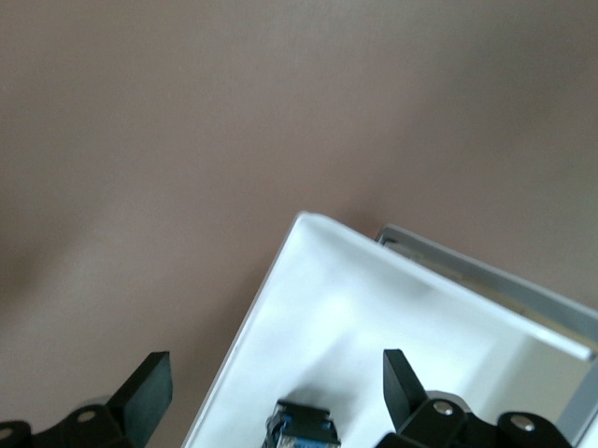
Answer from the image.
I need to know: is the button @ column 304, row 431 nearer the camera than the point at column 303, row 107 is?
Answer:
Yes.
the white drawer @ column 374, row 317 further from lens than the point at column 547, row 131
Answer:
No.
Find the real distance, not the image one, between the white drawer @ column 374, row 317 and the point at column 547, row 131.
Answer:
37.0 centimetres.
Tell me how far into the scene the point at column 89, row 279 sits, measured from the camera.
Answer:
39.0 centimetres.
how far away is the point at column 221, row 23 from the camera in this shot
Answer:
35.9 centimetres.
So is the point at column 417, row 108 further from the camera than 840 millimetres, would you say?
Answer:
No.
